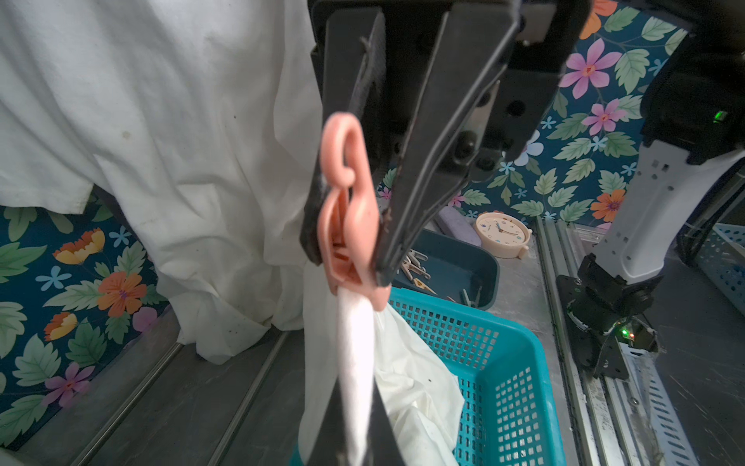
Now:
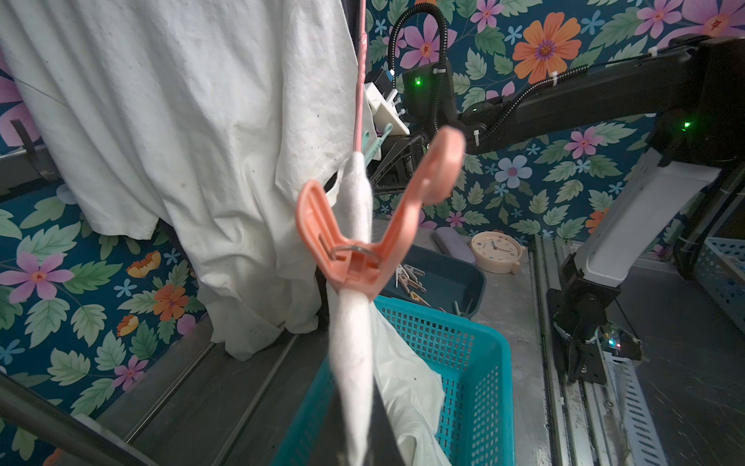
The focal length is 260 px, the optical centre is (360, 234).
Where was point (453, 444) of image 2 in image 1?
[476, 456]
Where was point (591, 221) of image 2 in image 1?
[597, 204]
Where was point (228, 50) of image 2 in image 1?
out of view
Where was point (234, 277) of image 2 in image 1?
[207, 265]
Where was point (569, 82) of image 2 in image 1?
moved
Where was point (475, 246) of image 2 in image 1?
[480, 228]
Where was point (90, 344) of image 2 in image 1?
[3, 354]
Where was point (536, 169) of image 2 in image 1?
[548, 146]
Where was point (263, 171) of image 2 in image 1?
[249, 117]
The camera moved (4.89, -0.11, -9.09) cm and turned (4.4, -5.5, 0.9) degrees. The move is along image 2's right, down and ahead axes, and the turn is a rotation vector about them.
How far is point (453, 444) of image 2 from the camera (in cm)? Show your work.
In image 1: (476, 456)
Lens distortion: small, but non-square pixels can throw off triangulation
Depth ≈ 39.8 cm
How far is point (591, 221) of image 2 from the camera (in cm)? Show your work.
In image 1: (597, 204)
Lens distortion: small
Corrected for the turn = (597, 204) rotated by (-4.4, 5.5, -0.9) degrees = (645, 218)
Shift in x = 645 − 591 = 54 px
Pixels from centre = 645 − 360 = 285 px
Depth = (focal length × move right − pixels from centre × move ahead) ÷ shift = (260 × 4.89 − 285 × (-9.09)) ÷ 54 = (1271.4 − (-2590.65)) ÷ 54 = 3862.05 ÷ 54 = 71.5 cm
